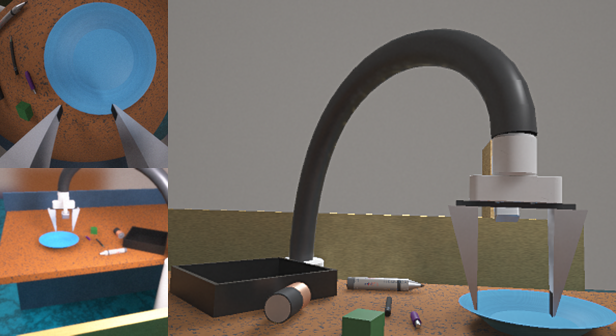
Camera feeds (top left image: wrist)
Give me the range from the camera to the pen located at (x=13, y=56). Use a full sentence. -> From the lens, the pen located at (x=13, y=56) is about 104 mm away.
For point (x=60, y=61) and the battery located at (x=0, y=92), which is farther from the camera? Use a full sentence. -> Comparing how far point (x=60, y=61) and the battery located at (x=0, y=92) are from the camera, the farther is the battery located at (x=0, y=92).
Under 90 mm from the camera, point (x=67, y=110)? Answer yes or no. -> no
Which one is closer up, point (x=59, y=100) or the plate located at (x=100, y=57)? Use a full sentence. -> Of the two, point (x=59, y=100) and the plate located at (x=100, y=57), the one nearest the camera is the plate located at (x=100, y=57).
